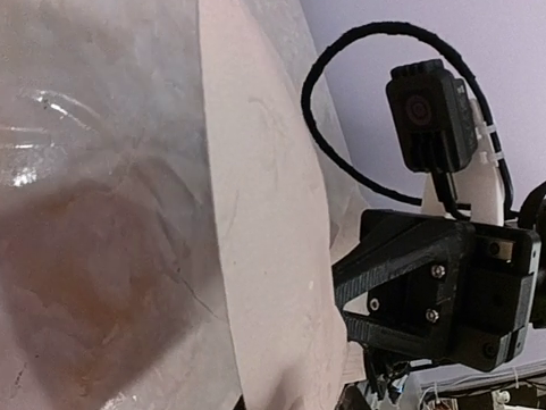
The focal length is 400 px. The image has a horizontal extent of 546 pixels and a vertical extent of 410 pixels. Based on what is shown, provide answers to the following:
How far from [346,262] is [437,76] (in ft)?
0.295

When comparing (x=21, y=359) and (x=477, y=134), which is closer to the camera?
(x=21, y=359)

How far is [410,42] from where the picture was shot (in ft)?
2.103

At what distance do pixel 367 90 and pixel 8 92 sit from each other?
0.637 metres

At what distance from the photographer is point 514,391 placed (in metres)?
1.050

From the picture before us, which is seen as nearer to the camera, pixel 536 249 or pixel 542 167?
pixel 536 249

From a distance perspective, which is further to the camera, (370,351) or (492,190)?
(370,351)

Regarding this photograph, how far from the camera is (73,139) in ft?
0.560

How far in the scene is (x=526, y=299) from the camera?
6.08 inches

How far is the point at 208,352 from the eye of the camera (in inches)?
8.73

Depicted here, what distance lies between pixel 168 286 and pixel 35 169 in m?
0.094

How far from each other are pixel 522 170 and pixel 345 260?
24.32 inches

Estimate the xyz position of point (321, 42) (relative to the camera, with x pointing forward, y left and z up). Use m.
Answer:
(0.701, -0.088, 0.301)

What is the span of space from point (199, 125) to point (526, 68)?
607 millimetres

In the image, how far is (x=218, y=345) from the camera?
0.231m

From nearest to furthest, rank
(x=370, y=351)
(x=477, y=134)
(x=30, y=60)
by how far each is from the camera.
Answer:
(x=30, y=60), (x=477, y=134), (x=370, y=351)

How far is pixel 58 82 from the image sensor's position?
168 mm

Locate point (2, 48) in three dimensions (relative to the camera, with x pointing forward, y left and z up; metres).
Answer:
(0.140, 0.120, 0.068)

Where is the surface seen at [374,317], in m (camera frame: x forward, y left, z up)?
(0.183, -0.048, -0.054)

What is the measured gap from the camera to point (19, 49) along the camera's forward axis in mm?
148

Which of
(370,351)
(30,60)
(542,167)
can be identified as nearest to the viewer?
(30,60)

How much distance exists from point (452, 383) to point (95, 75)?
84.0 centimetres

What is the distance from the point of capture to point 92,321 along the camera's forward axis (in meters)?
0.158
